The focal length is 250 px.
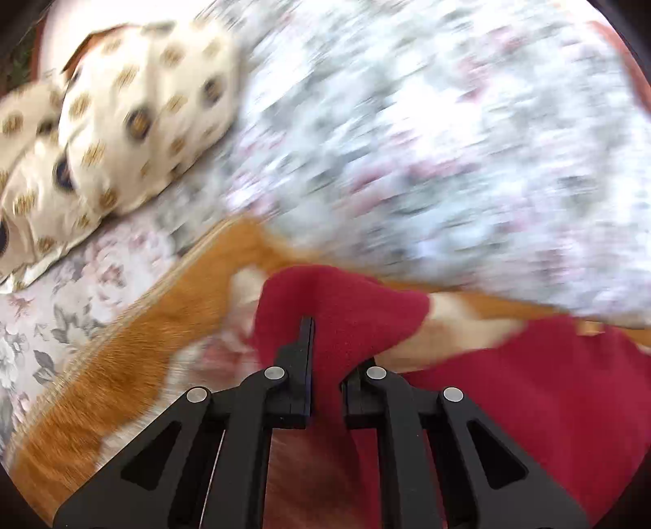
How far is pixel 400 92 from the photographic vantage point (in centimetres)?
25.4

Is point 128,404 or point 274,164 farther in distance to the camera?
point 274,164

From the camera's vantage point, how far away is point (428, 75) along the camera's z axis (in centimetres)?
23.6

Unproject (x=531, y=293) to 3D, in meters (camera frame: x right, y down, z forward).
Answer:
(0.294, 0.038, 0.261)

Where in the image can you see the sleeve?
(350,301)

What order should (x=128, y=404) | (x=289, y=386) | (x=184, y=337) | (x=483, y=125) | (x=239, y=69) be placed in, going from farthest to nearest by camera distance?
(x=239, y=69)
(x=483, y=125)
(x=184, y=337)
(x=128, y=404)
(x=289, y=386)

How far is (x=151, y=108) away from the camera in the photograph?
150 mm

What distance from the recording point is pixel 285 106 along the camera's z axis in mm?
285

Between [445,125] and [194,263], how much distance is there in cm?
33.2

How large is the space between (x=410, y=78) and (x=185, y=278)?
1.167ft

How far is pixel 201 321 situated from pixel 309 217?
0.182m

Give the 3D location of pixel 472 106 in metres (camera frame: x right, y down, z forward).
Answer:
(0.196, -0.209, 0.234)

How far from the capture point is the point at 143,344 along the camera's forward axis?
16.1 centimetres

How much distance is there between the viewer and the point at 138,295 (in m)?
0.178

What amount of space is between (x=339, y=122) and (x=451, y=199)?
167 mm

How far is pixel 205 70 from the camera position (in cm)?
17.8

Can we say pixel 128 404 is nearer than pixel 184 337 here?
Yes

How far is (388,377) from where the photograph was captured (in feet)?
0.243
